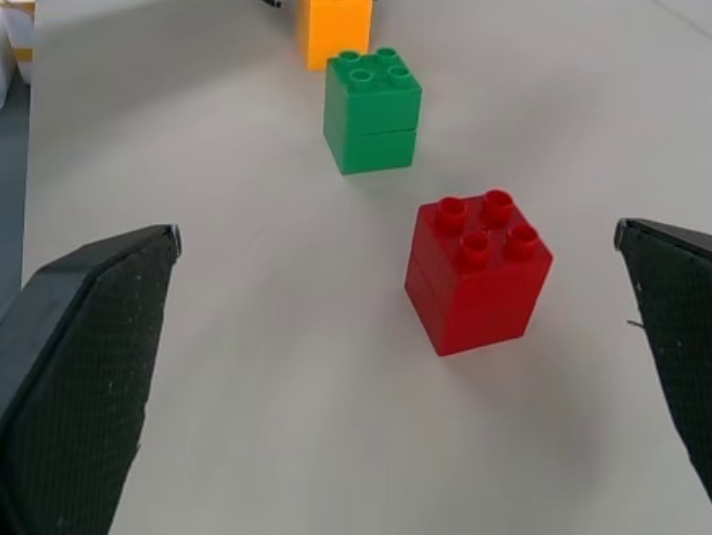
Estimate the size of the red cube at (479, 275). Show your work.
Actual span: about 4.8 cm
Endpoints: (461, 199), (495, 341)
Span in pixels = sqrt((495 - 461)^2 + (341 - 199)^2) = 146 px
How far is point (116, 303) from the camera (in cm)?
7.8
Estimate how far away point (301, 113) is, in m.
0.30
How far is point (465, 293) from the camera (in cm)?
18.8
